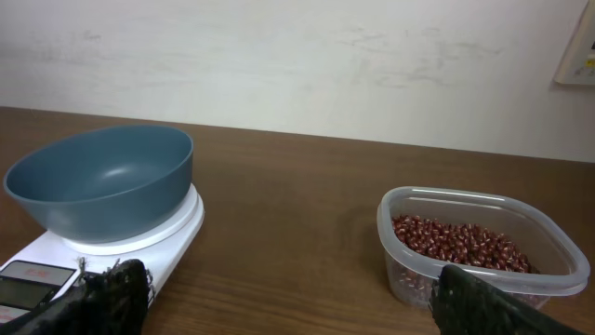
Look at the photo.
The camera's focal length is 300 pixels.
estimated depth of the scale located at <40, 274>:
276mm
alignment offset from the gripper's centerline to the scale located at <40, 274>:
left by 236mm, down by 134mm
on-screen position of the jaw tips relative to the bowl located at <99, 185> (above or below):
below
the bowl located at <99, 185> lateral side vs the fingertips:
left
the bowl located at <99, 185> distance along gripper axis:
249mm
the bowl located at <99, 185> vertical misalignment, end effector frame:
down by 101mm
